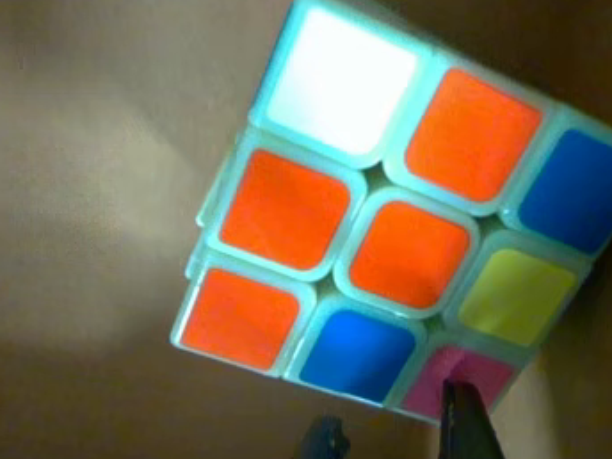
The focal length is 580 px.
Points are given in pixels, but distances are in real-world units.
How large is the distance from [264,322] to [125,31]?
2.85 inches

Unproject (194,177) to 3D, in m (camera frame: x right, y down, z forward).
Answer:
(-0.026, -0.012, 0.140)

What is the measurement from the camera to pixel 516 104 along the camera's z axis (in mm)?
78

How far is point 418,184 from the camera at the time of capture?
8.4 cm

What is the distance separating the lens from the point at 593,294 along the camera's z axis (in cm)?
9.5

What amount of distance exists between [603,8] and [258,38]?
7.1cm

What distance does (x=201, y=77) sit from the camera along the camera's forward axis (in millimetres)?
130

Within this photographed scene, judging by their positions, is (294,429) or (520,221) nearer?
(520,221)

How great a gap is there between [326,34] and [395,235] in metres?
0.031

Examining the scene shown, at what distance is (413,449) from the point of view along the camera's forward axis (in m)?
0.171

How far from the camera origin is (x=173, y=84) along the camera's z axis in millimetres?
131

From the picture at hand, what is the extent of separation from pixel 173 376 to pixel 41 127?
74mm

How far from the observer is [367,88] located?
0.078 meters

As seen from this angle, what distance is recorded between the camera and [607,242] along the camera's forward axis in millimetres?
93

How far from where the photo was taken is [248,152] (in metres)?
0.083

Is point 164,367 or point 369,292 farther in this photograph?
point 164,367

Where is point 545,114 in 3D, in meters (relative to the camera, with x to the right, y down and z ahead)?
(0.034, -0.016, 0.079)

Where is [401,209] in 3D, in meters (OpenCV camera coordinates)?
(0.014, -0.003, 0.085)

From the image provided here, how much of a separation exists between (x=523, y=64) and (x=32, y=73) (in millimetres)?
109

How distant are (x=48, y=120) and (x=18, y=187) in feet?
0.063
